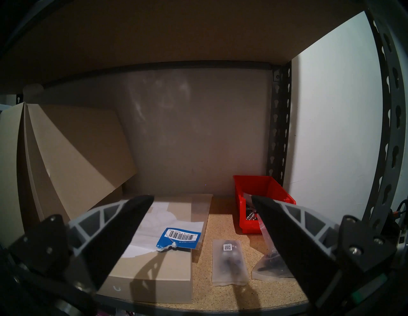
depth of the flat tan box near (159, 271)
[millimetres] No need to be exact.
162 mm.

Between the blue-and-white barcode card near (180, 237) and the point at (263, 159), which is at greater depth?
The point at (263, 159).

How much extra depth does the point at (327, 103) have over the point at (190, 5) in millimetres? No need to be exact.
243 mm.

Is the point at (253, 156) in front of the point at (227, 238), as seen from the camera?
No.

